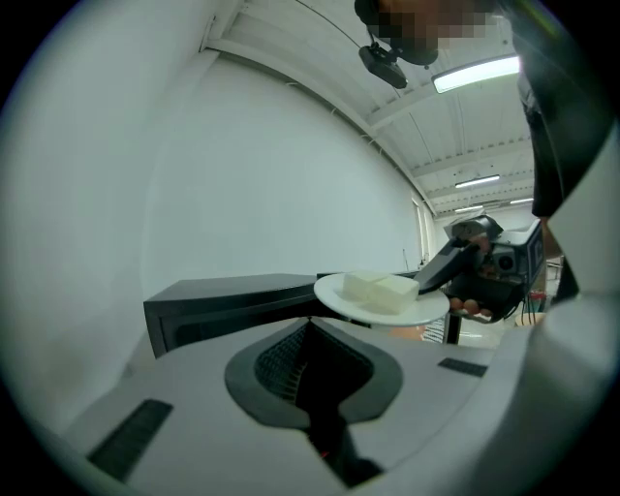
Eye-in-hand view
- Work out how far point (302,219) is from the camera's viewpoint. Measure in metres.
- 0.926 metres
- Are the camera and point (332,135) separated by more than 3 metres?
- Nope
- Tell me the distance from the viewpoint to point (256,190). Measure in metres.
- 0.750 metres
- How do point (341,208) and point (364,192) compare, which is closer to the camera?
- Point (341,208)
